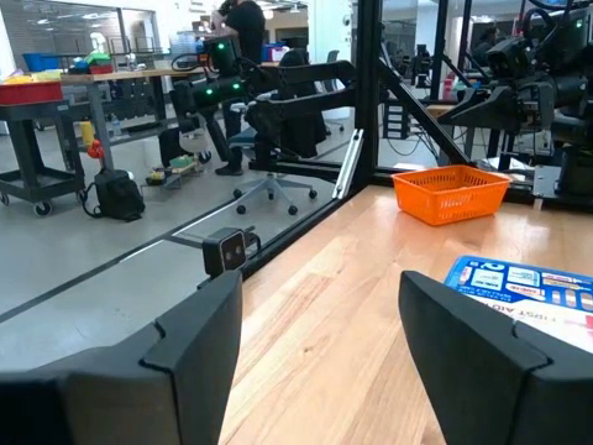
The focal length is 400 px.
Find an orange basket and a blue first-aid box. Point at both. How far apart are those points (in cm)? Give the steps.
Orange basket: pixel (454, 193), depth ≈ 58.0 cm
Blue first-aid box: pixel (591, 310), depth ≈ 32.2 cm
Gap in the image plane ≈ 11.4 cm
Depth gap = 58.0 − 32.2 = 25.8 cm
Distance = √(gap in the image plane² + depth gap²) = √(11.4² + 25.8²) = 28.2 cm
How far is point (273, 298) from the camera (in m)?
0.445
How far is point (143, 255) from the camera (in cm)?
236.3
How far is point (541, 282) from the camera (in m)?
0.366
